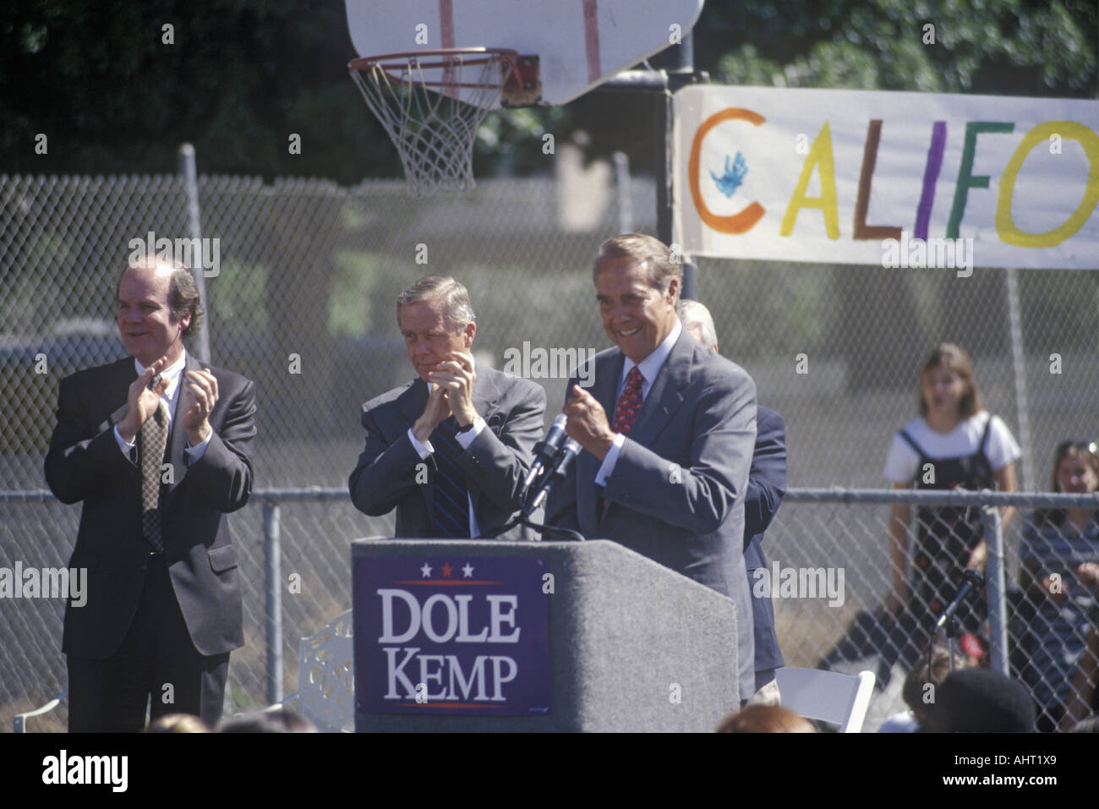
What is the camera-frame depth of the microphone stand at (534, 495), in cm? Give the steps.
Edge pixels: (551, 438), (551, 537)
Physical span parallel to the image plane ≈ 24.7 cm
Apparent span = 537 − 438 = 99 px
Focal length ≈ 1290 px
Depth = focal length × physical span ÷ apparent span = 1290 × 24.7 ÷ 99 = 321.8 cm
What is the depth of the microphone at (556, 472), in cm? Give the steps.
Edge pixels: (570, 439), (521, 513)
Physical span parallel to the image plane ≈ 22.4 cm
Apparent span = √((570 − 521)² + (513 − 439)²) = 89 px
Depth = focal length × physical span ÷ apparent span = 1290 × 22.4 ÷ 89 = 324.7 cm
